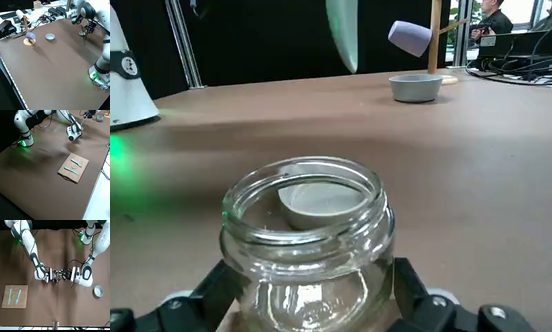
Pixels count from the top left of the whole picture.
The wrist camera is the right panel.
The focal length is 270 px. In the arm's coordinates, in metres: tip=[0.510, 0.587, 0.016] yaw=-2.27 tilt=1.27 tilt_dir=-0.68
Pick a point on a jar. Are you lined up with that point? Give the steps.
Jar: pixel (310, 276)
Spot straight below the gripper: (319, 281)
Gap right in the picture ≈ 0.002 m
Gap up in the picture ≈ -0.038 m
Picture right, in the arm's axes = (cos(yaw), sin(yaw)) = (cos(-2.27), sin(-2.27)) = (-0.644, -0.765)
Picture up, in the arm's axes = (-sin(yaw), cos(yaw)) = (0.765, -0.644)
Move = gap right * picture right + gap up * picture up = 0.002 * (-0.644, -0.765) + (-0.038) * (0.765, -0.644) = (-0.030, 0.023) m
Target = tip + move = (0.510, 0.587) + (-0.030, 0.023) = (0.480, 0.610) m
Length of the move = sqrt((-0.030)^2 + 0.023^2) = 0.038 m
Lined up (within 0.02 m)? 0.038 >= 0.02, so no
